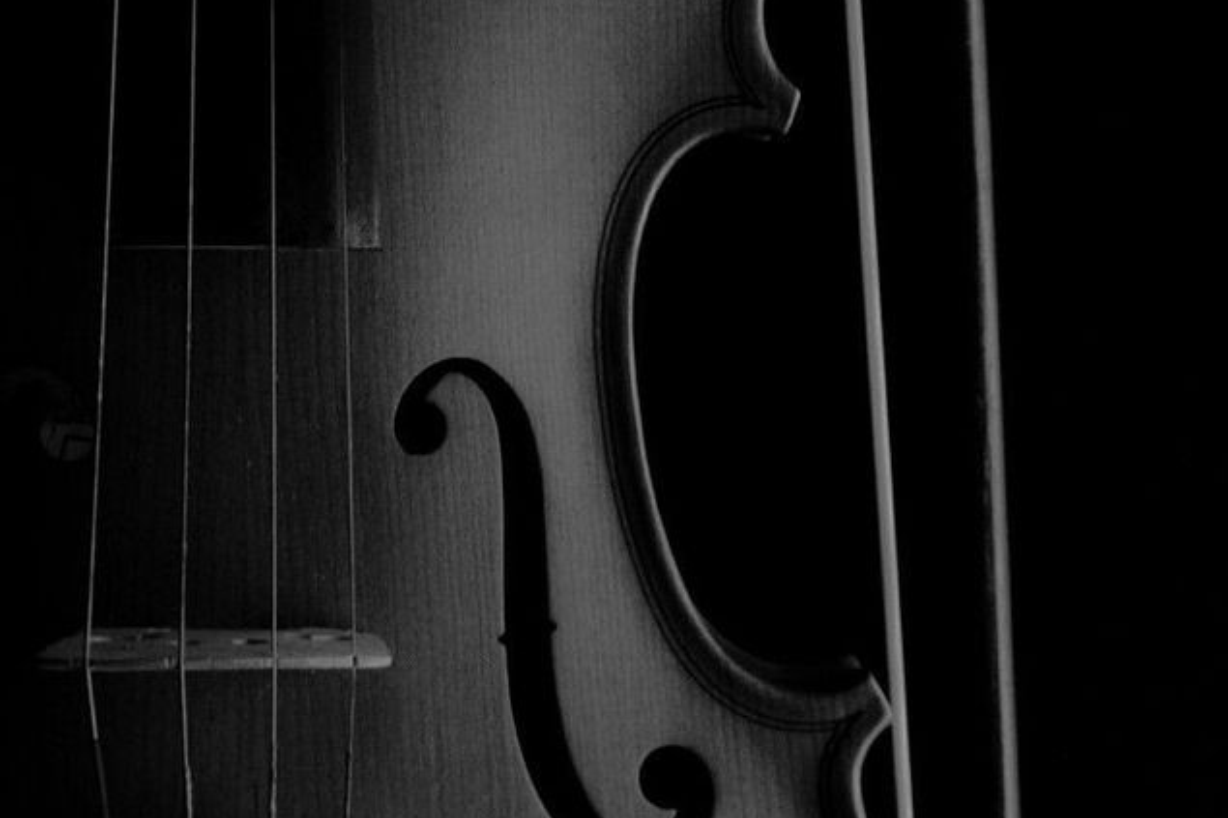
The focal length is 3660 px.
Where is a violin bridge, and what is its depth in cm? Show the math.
Position in the image: (215, 648)
Edges: (39, 656), (389, 650)
Apparent size = sqrt((389 - 39)^2 + (656 - 650)^2) = 350 px
Real size: about 4.7 cm
Distance = focal length * real size / apparent size = 3660 * 4.7 / 350 = 49.1 cm
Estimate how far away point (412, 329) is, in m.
0.512
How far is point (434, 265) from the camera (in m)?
0.515
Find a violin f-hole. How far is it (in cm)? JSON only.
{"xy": [536, 639], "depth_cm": 50.6}
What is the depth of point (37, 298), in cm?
50.7
